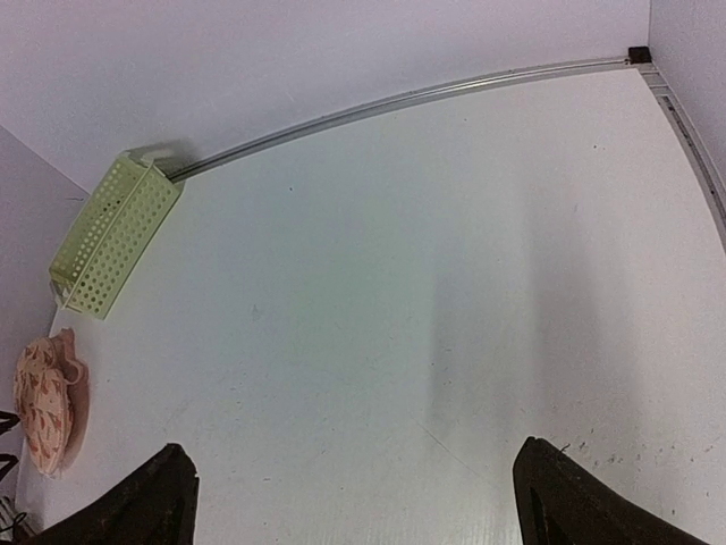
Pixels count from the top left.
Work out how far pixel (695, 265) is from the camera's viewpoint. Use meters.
0.241
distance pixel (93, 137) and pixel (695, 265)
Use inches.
37.1
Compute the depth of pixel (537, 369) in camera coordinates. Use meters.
0.273
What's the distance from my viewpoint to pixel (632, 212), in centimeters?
28.8
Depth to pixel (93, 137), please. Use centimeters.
63.2
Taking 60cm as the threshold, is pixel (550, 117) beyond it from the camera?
No.
